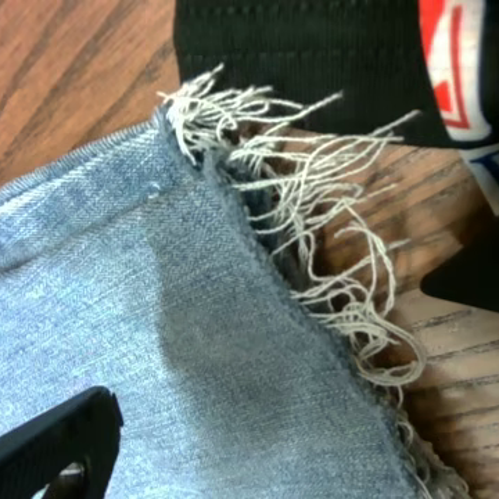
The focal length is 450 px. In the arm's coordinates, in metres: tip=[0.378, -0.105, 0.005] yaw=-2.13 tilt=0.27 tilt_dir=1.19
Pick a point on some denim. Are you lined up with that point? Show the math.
Denim: at (96, 279)
Spot straight below the gripper: (331, 375)
Gap right in the image ≈ -0.061 m
Gap up in the image ≈ 0.015 m
Image right, in the arm's axes = (cos(yaw), sin(yaw)) = (cos(-2.13), sin(-2.13)) = (-0.531, -0.848)
Image up, in the arm's axes = (-sin(yaw), cos(yaw)) = (0.848, -0.531)
Move = gap right × image right + gap up × image up = -0.061 × (-0.531, -0.848) + 0.015 × (0.848, -0.531) = (0.045, 0.044) m
Goal = tip + move = (0.378, -0.105) + (0.045, 0.044) = (0.423, -0.061) m
Distance to move = √(0.045² + 0.044²) = 0.063 m
Lined up (within 0.02 m)? 0.063 ≥ 0.02, so no
